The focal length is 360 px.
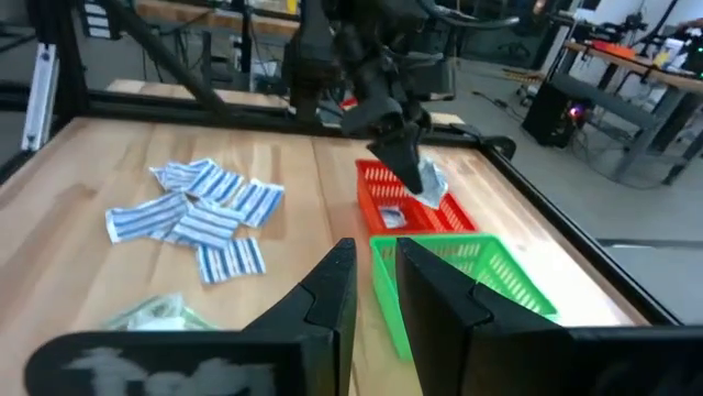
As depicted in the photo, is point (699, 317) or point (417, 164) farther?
point (699, 317)

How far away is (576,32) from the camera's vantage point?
11.457 ft

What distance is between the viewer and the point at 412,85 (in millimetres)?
378

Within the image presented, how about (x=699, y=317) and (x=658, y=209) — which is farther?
(x=658, y=209)

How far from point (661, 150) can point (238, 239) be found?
3.537m

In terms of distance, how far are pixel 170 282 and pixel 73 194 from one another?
0.619 feet

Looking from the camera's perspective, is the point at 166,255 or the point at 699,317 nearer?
the point at 166,255

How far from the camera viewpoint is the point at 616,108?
289.5 centimetres

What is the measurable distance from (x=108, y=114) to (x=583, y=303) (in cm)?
72.5

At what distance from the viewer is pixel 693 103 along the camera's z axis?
8.365 ft

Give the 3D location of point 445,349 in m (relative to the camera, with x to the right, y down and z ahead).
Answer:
(0.018, 0.030, 0.069)

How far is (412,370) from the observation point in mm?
308

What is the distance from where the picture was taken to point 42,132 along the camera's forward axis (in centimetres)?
47.1

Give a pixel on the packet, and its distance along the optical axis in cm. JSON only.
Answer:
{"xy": [431, 182], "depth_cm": 41.2}

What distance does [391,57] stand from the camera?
1.191 feet

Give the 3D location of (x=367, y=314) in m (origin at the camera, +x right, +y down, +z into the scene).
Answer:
(0.017, 0.116, 0.348)

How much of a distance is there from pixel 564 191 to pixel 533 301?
2652mm

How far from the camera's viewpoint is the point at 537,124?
3.409 meters
